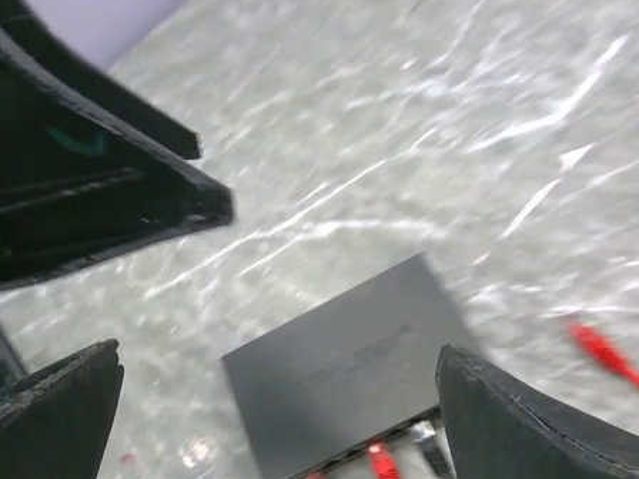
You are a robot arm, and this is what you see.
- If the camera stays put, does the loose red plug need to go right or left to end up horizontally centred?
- left
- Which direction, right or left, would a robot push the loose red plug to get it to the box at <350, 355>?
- left
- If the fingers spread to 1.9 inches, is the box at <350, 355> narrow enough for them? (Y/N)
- N
